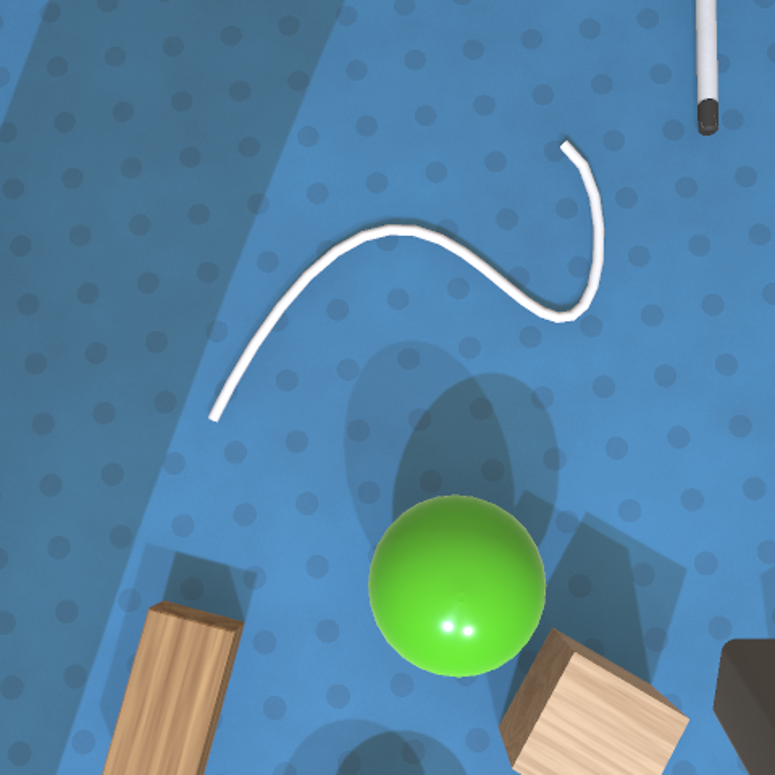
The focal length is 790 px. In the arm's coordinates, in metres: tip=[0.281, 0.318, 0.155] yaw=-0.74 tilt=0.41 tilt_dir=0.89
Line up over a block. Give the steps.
Block: at (588, 717)
Going straight down, the gripper lands at: (379, 537)
Gap right in the image ≈ 0.066 m
Gap up in the image ≈ -0.051 m
Image right, in the arm's axes = (cos(yaw), sin(yaw)) = (cos(-0.74), sin(-0.74)) = (0.738, -0.674)
Image up, in the arm's axes = (-sin(yaw), cos(yaw)) = (0.674, 0.738)
Move = gap right × image right + gap up × image up = 0.066 × (0.738, -0.674) + (-0.051) × (0.674, 0.738) = (0.014, -0.082) m
Goal = tip + move = (0.281, 0.318) + (0.014, -0.082) = (0.295, 0.236) m
Length of the move = √(0.014² + (-0.082)²) = 0.083 m
Lined up before the move (within 0.02 m)? 0.083 ≥ 0.02, so no
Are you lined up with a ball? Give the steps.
Ball: at (457, 585)
Going straight down, the gripper lands at: (379, 537)
Gap right in the image ≈ 0.025 m
Gap up in the image ≈ -0.010 m
Image right, in the arm's axes = (cos(yaw), sin(yaw)) = (cos(-0.74), sin(-0.74)) = (0.738, -0.674)
Image up, in the arm's axes = (-sin(yaw), cos(yaw)) = (0.674, 0.738)
Move = gap right × image right + gap up × image up = 0.025 × (0.738, -0.674) + (-0.010) × (0.674, 0.738) = (0.012, -0.024) m
Goal = tip + move = (0.281, 0.318) + (0.012, -0.024) = (0.293, 0.294) m
Length of the move = √(0.012² + (-0.024)²) = 0.027 m
Lined up (within 0.02 m)? 0.027 ≥ 0.02, so no
